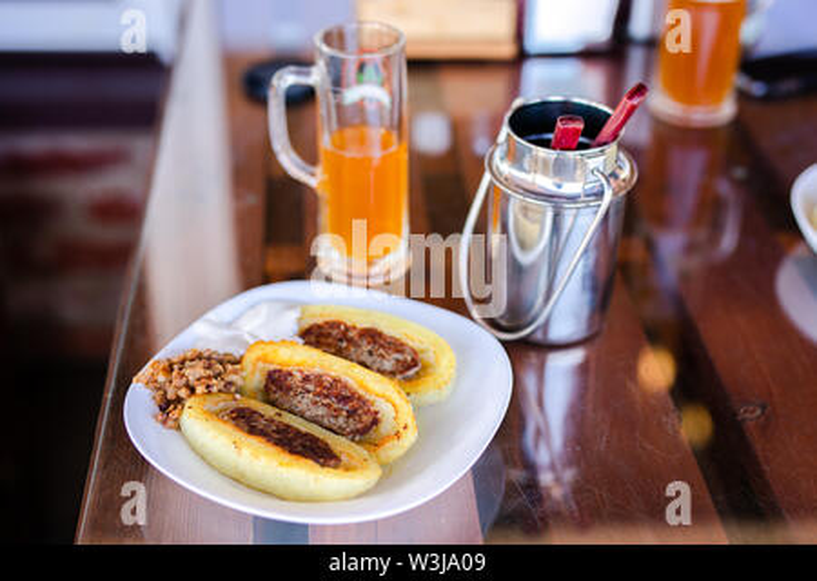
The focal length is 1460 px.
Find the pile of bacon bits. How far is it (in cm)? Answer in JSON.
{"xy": [189, 380], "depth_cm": 96.7}
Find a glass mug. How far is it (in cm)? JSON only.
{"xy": [354, 149], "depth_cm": 113.8}
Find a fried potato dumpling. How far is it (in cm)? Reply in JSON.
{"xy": [276, 449], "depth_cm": 91.4}
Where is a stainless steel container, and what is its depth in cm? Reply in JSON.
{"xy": [549, 226], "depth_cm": 101.2}
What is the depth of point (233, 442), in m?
0.92
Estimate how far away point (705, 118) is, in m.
1.37
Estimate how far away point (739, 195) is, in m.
1.26
